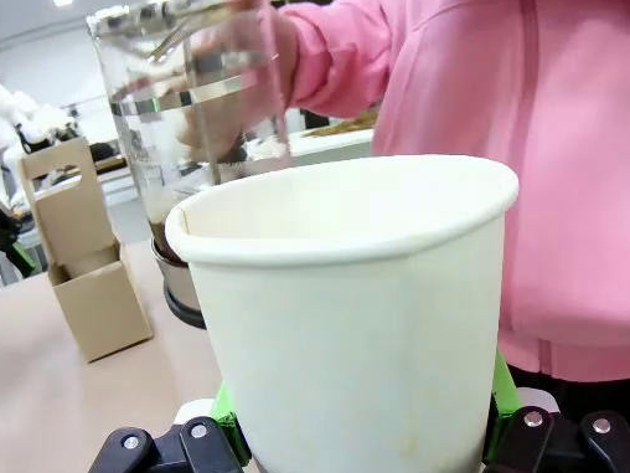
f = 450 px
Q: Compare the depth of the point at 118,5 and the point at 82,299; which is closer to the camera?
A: point at 82,299
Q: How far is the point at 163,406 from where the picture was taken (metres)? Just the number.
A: 0.352
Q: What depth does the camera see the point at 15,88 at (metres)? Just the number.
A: 4.948
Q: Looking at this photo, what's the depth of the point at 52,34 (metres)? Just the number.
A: 4.960
